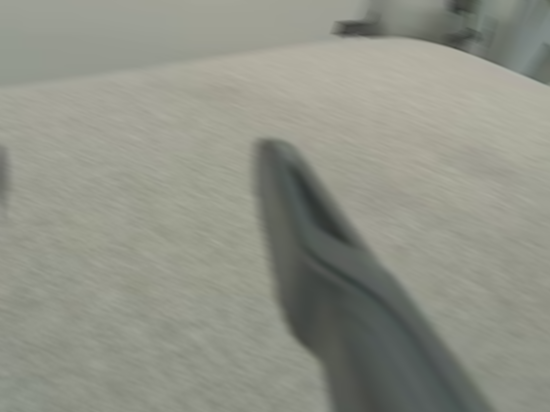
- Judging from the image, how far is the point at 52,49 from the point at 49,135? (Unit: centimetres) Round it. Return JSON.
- {"answer_cm": 31}
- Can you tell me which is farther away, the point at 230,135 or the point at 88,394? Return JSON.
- {"answer": "point at 230,135"}
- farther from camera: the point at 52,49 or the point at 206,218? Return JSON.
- {"answer": "point at 52,49"}
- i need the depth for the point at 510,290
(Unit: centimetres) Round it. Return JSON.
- {"answer_cm": 28}
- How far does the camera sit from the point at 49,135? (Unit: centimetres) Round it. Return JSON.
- {"answer_cm": 25}
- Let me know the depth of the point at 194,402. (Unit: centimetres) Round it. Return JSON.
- {"answer_cm": 17}
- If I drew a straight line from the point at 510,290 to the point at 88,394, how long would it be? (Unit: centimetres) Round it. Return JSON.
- {"answer_cm": 18}
